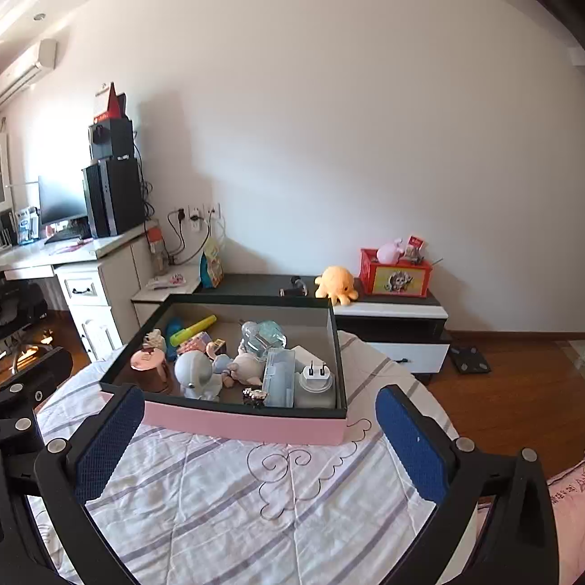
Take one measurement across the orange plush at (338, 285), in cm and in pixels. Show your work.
Actual span ≈ 15.5 cm
Opposite edges: (318, 287), (353, 284)
Apparent span = √((353 - 318)² + (287 - 284)²) = 35 px
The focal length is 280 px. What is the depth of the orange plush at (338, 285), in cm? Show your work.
Distance = focal length × actual span / apparent span = 280 × 15.5 / 35 = 124.0 cm
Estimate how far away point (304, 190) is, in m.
1.248
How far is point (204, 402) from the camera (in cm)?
26.1
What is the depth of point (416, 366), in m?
1.164
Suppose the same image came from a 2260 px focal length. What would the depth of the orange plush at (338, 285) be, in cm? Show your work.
Distance = focal length × actual span / apparent span = 2260 × 15.5 / 35 = 1000.9 cm
